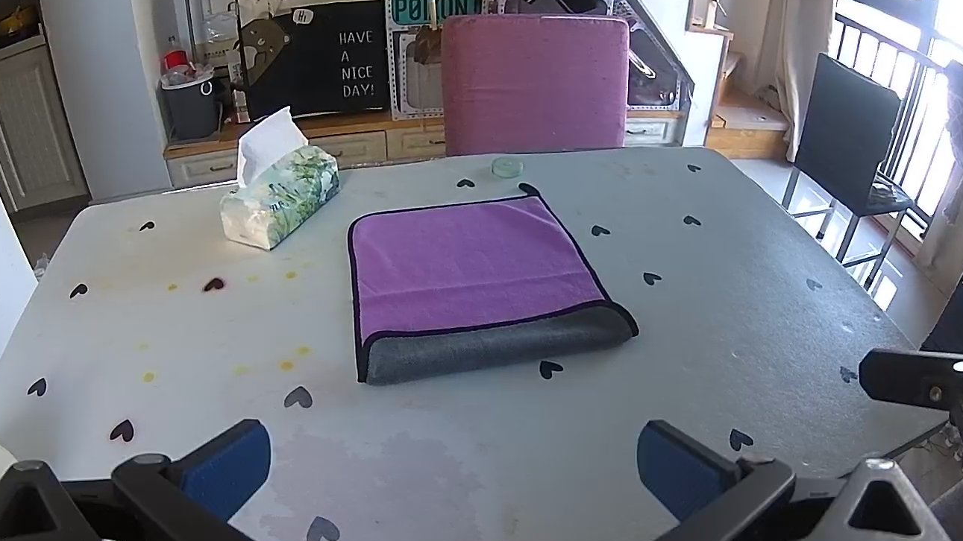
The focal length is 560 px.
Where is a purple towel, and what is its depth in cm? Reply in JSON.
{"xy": [471, 265], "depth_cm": 69.9}
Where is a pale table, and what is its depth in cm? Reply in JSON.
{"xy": [156, 317], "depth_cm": 62.4}
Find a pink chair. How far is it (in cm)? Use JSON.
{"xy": [533, 83], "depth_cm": 203.7}
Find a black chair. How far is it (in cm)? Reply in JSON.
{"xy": [842, 146], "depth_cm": 155.4}
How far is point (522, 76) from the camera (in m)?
2.014
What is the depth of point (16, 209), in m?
2.143
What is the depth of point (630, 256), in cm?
72.2
